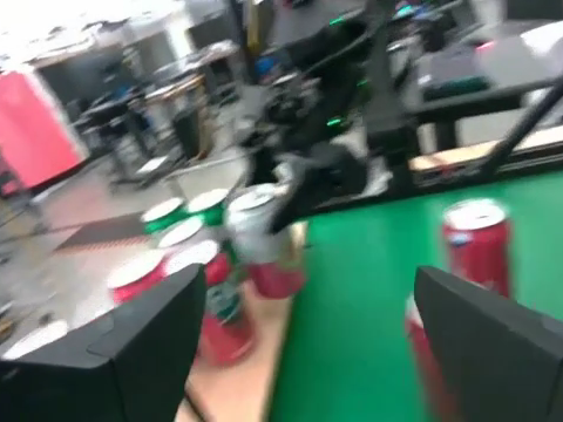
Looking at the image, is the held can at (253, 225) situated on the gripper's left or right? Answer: left
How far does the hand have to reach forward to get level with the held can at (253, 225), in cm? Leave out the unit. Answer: 26
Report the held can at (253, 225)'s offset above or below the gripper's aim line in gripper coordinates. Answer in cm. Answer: down by 9
